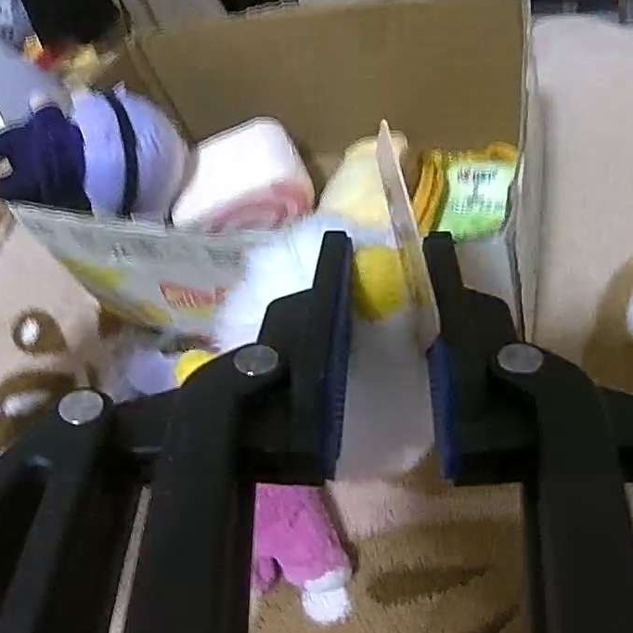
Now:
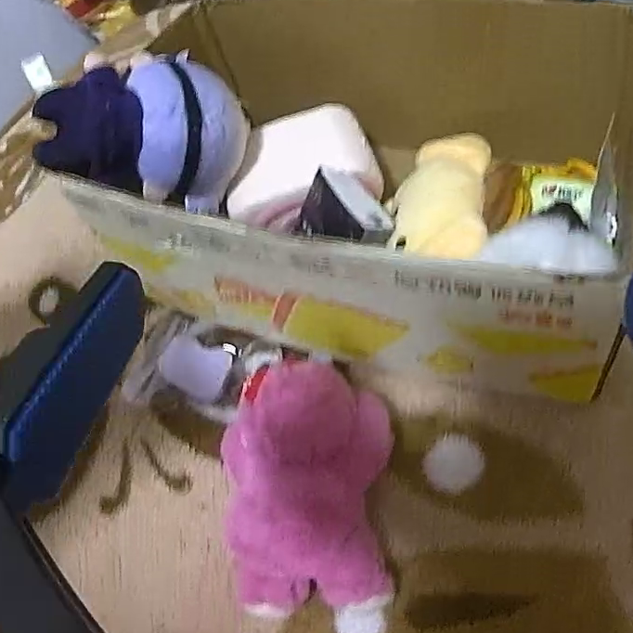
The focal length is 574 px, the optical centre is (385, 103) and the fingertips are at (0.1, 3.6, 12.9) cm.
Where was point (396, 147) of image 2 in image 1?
[328, 153]
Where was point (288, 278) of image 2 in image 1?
[215, 275]
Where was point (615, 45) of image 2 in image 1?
[507, 29]
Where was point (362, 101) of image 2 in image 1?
[291, 113]
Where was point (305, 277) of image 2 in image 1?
[228, 272]
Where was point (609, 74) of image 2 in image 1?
[505, 58]
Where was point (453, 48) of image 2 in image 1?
[365, 53]
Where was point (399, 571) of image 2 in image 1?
[357, 549]
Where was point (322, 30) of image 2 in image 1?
[247, 51]
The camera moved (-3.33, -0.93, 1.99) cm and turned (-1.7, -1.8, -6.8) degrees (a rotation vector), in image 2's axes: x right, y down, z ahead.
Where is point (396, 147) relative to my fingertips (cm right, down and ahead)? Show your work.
In image 1: (328, 153)
Lens distortion: small
Corrected for the turn = (328, 153) rotated by (1.7, 1.8, 6.8) degrees = (342, 130)
Disparity in x = 342 − 396 = -54 px
Pixels from centre = 342 − 385 = -43 px
Depth = (focal length × move right − pixels from centre × move ahead) ÷ disparity = (574 × (-3.33) − (-43) × 1.99) ÷ (-54) = (-1911.42 − (-85.57)) ÷ (-54) = -1825.85 ÷ (-54) = 33.8 cm
Right of the camera = (x − centre x) × depth ÷ focal length = (396 − 385) × 33.8 ÷ 574 = 0.6 cm
Down from the camera = (y − centre y) × depth ÷ focal length = (147 − 103) × 33.8 ÷ 574 = 2.6 cm
Offset = (right, down, depth) − fingertips = (0.6, 2.6, 33.8) − (0.1, 3.6, 12.9) = (0.5, -1.0, 20.9) cm
Between the fingers? no
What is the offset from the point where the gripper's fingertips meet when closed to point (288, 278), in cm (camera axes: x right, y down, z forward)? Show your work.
In image 1: (215, 275)
Lens distortion: too large to triangulate
Depth by eye ≈ 19.9 cm
Right of the camera ≈ -3.5 cm
Down from the camera ≈ 6.4 cm
Offset = (right, down, depth) − fingertips = (-3.5, 6.4, 19.9) − (0.1, 3.6, 12.9) = (-3.6, 2.8, 7.0) cm
Between the fingers? no
